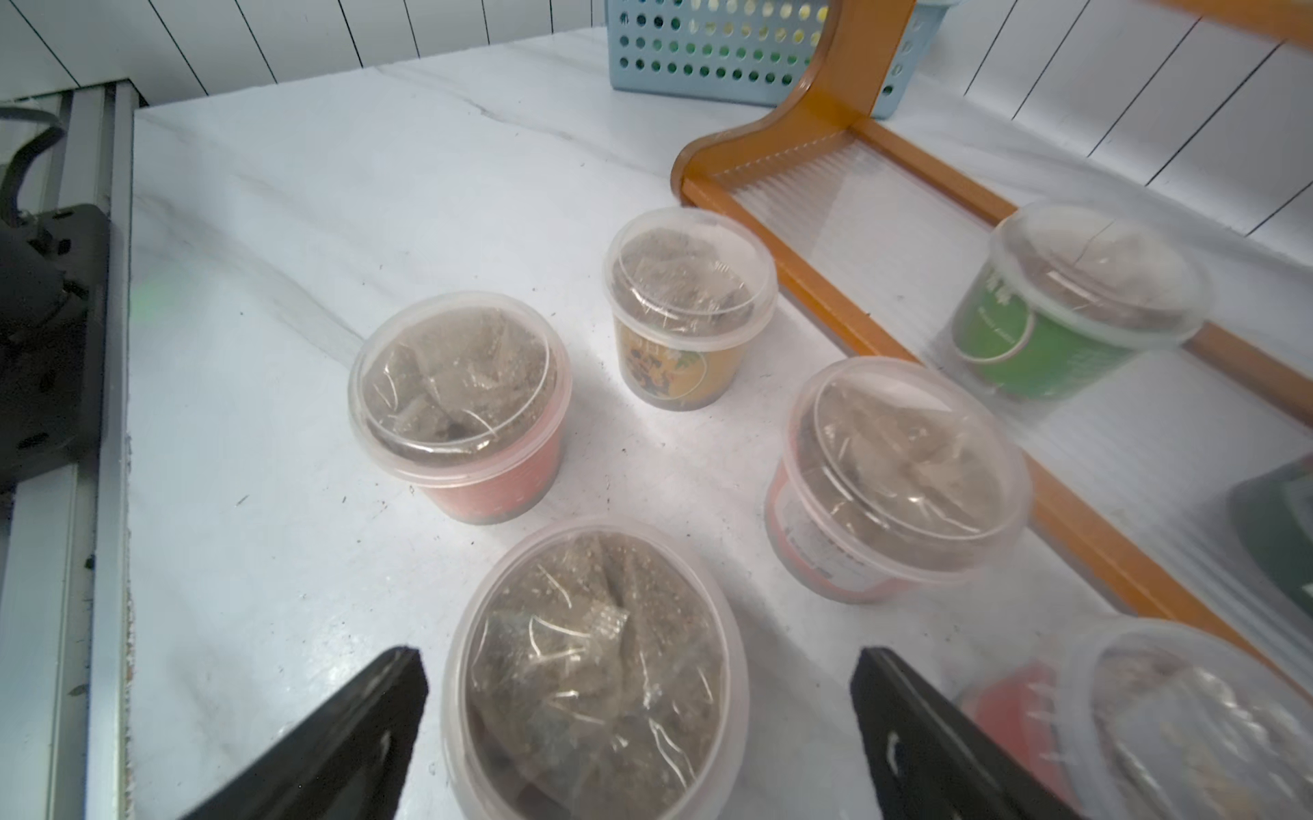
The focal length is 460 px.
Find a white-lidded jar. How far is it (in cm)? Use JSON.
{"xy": [900, 488], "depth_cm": 15.3}
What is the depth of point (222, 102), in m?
0.40
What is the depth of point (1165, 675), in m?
0.12
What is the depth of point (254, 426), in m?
0.23
